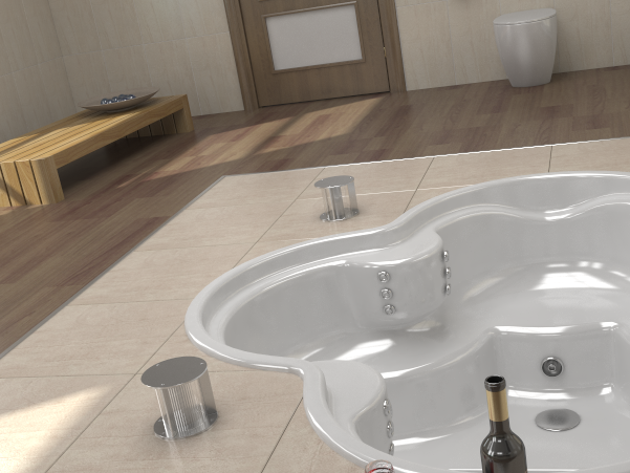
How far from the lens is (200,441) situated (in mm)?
2024

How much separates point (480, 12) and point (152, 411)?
3940mm

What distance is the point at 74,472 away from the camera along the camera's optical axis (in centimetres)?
198

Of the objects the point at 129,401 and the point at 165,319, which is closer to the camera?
the point at 129,401

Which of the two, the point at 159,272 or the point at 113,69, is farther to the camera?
the point at 113,69

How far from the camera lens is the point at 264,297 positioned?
3.02m

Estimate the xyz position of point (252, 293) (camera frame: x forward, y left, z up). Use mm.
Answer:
(2992, 203, -183)

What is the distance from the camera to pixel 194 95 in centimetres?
612

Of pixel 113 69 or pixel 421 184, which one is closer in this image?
pixel 421 184

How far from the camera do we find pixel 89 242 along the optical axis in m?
3.68

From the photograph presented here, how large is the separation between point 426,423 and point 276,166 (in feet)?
5.65

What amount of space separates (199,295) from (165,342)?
0.93 feet

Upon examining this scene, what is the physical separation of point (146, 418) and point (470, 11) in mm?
3972

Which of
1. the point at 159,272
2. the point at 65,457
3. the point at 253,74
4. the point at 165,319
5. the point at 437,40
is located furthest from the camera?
the point at 253,74

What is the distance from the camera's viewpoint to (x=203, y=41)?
19.6 ft

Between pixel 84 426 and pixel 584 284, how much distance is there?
199 cm

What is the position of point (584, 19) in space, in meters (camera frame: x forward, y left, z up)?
(5.34, -1.54, 1.24)

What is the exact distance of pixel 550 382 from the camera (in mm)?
3205

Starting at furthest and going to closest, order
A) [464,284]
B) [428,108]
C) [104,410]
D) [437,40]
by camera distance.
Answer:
[437,40]
[428,108]
[464,284]
[104,410]

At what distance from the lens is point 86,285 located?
3167 mm

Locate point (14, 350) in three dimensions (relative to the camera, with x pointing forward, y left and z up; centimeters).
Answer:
(271, 88, -33)

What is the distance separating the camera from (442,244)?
3.17m

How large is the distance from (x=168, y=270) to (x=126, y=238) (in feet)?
1.73
